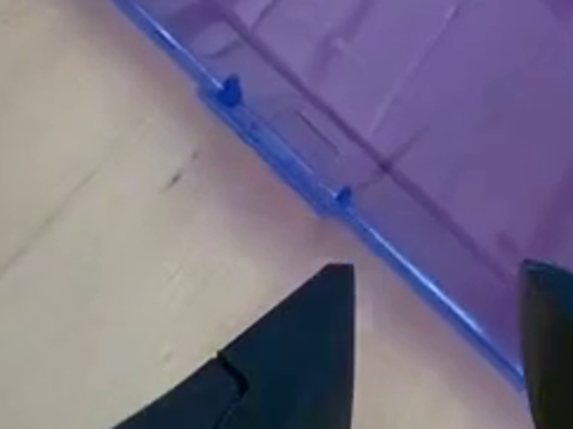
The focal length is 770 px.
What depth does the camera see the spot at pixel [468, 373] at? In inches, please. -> Around 7.1 inches.
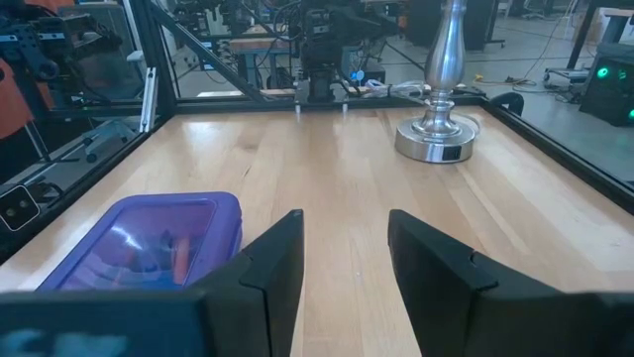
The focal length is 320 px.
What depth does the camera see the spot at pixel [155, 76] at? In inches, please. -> Around 26.3 inches.
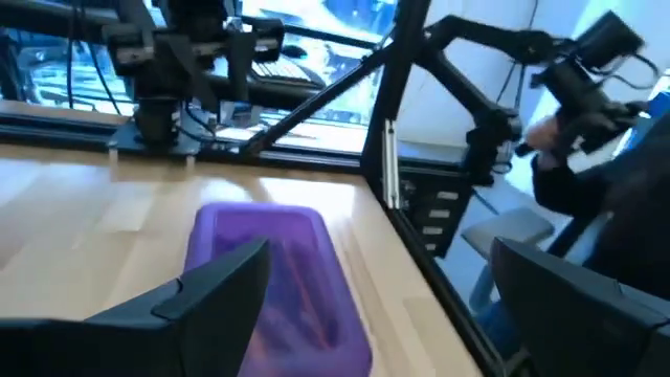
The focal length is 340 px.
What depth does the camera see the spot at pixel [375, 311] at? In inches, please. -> Around 14.0 inches.
